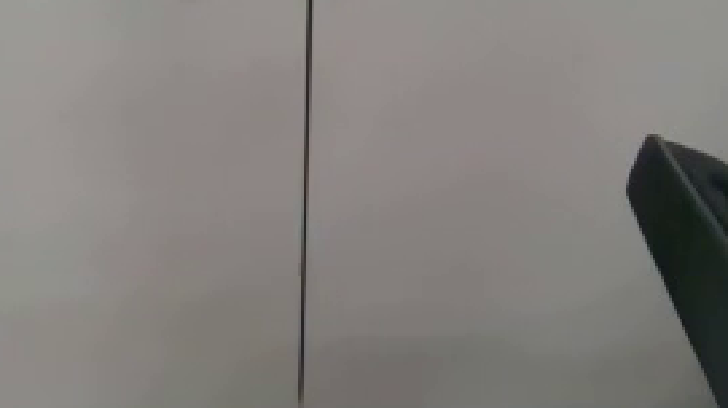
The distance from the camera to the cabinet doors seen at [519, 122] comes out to 0.553 m.
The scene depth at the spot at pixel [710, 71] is 0.540 m.
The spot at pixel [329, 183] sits 0.572 m from the camera.
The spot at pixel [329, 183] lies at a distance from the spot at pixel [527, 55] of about 0.146 m.
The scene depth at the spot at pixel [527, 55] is 0.520 m.
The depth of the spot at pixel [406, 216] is 0.597 m.
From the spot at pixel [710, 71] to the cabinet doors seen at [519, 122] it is 0.110 m.
